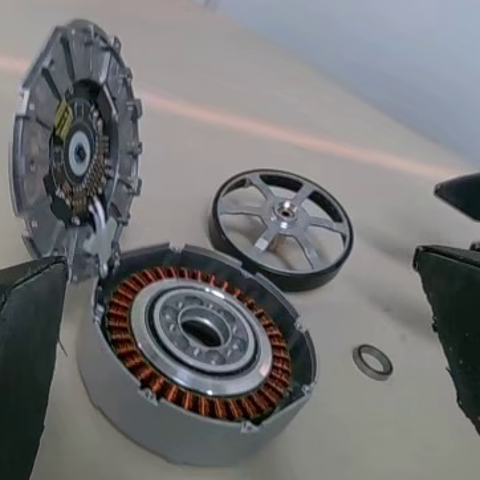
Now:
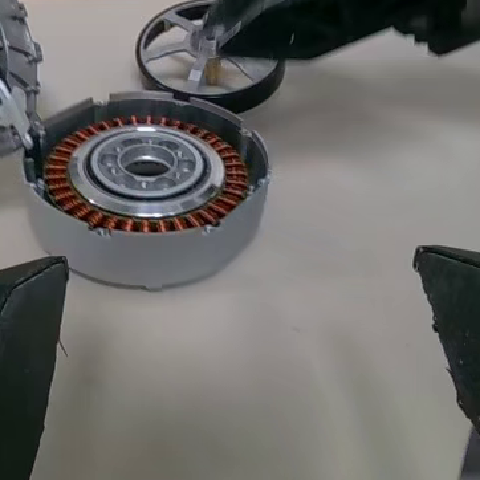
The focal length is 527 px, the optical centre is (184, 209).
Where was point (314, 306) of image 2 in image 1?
out of view
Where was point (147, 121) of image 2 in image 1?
[211, 281]
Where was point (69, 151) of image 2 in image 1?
[135, 290]
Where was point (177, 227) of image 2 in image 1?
[216, 411]
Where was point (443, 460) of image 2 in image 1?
out of view
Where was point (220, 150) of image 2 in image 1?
[271, 336]
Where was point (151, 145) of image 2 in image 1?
[211, 310]
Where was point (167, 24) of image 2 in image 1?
[248, 182]
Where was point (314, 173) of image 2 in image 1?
[344, 378]
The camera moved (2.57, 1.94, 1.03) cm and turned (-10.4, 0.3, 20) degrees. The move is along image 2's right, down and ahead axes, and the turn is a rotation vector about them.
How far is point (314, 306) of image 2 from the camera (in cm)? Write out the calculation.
Match in image 1: out of view, so can't triangulate
Estimated depth ≈ 16.6 cm
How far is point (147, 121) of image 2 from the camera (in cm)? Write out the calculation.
Match in image 1: (211, 281)
Lens distortion: small
With the camera's turn undone = (211, 281) rotated by (10.4, -0.3, -20) degrees = (214, 174)
Shift in x = 214 − 147 = 67 px
Pixels from centre = 214 − 184 = 30 px
Depth = (focal length × move right − pixels from centre × move ahead) / shift = (527 × 2.57 − 30 × 1.03) / 67 = (1354.39 − 30.9) / 67 = 1323.49 / 67 = 19.8 cm
